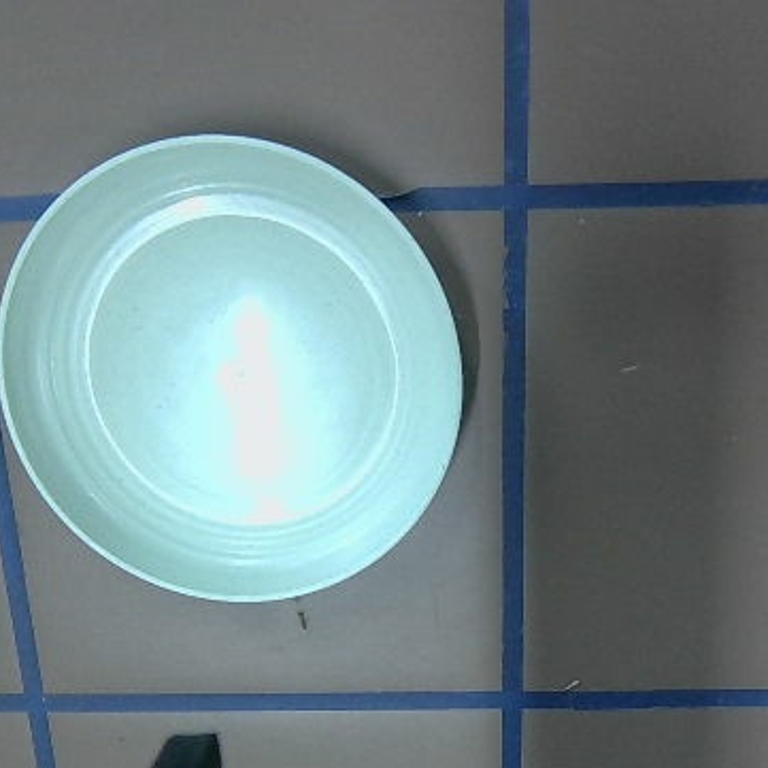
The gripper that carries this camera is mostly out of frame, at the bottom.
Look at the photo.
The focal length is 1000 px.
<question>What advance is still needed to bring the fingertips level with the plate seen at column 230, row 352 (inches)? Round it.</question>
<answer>Around 11in to go.</answer>
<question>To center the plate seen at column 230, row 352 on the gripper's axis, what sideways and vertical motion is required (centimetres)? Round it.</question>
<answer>Go 11cm left and 5cm up.</answer>
